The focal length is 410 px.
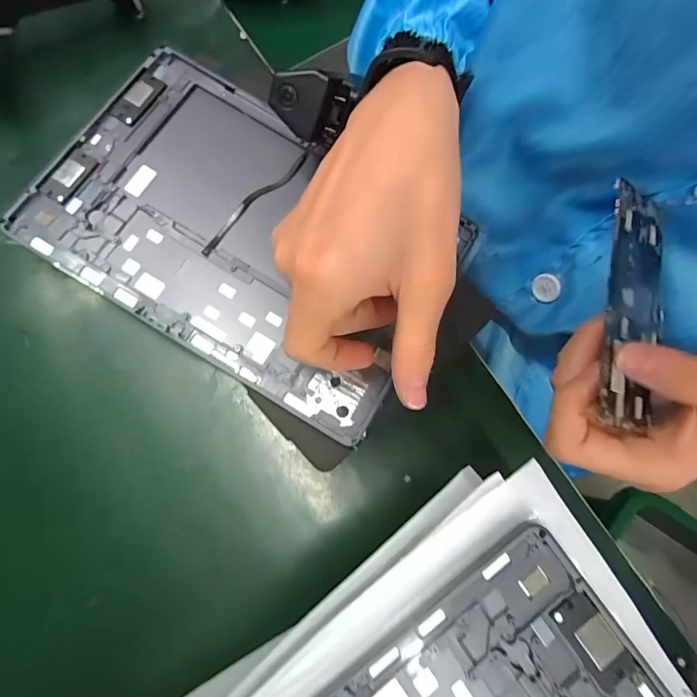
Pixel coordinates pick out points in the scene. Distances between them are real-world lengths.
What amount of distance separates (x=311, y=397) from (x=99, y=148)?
0.214 m

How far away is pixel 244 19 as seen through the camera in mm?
575

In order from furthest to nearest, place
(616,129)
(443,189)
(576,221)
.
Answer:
(576,221), (616,129), (443,189)

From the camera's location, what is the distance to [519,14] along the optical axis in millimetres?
204

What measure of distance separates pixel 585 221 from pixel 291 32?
0.553 metres

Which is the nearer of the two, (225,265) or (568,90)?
(568,90)

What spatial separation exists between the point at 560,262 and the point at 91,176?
313 mm

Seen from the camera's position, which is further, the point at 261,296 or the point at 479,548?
the point at 261,296

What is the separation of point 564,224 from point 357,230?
171 mm

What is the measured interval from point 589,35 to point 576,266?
12.6 centimetres

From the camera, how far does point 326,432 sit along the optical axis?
23.6cm

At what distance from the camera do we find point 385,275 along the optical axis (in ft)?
0.578

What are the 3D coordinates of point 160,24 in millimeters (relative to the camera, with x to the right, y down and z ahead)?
(-152, -261, 324)

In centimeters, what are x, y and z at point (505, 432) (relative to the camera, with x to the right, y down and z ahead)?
(10.5, 5.6, 27.4)

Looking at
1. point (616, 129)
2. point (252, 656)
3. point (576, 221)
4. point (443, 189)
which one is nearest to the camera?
point (443, 189)

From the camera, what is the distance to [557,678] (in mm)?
174

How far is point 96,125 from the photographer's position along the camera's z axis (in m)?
0.266

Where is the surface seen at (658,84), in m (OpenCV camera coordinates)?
(0.134, -0.115, 0.176)

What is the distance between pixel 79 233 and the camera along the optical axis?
0.252 m

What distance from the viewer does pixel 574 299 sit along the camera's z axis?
0.270 metres

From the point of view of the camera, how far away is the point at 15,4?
0.271 m

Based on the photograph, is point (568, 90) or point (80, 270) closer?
point (568, 90)

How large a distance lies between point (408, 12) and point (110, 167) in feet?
0.693
